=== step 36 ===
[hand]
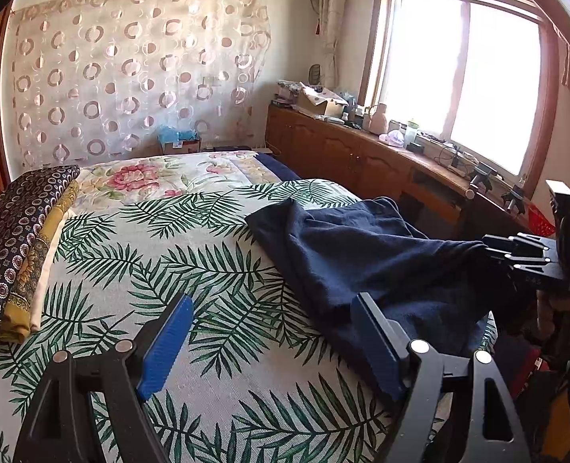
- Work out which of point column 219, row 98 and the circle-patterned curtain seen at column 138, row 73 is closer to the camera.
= circle-patterned curtain seen at column 138, row 73
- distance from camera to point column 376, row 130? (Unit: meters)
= 1.49
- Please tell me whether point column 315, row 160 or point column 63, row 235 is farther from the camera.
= point column 315, row 160
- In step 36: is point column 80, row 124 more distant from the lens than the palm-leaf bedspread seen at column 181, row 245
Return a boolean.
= True
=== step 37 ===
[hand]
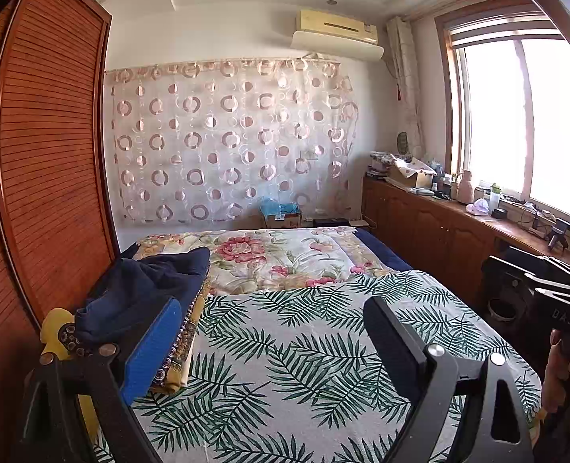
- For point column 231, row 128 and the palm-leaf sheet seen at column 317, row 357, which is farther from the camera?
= point column 231, row 128
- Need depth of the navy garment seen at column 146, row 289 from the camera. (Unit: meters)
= 0.33
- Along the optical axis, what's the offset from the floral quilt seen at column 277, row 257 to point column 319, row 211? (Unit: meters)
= 1.05
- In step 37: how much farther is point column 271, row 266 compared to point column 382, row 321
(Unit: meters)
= 1.02
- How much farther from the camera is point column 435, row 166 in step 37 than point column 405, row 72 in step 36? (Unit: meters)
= 0.29
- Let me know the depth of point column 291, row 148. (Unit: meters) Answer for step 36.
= 1.93
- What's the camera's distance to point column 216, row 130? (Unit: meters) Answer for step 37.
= 1.83
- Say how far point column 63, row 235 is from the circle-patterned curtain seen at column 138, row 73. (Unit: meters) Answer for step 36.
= 1.74
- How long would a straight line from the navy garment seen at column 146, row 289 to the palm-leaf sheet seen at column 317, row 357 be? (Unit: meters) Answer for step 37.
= 0.28
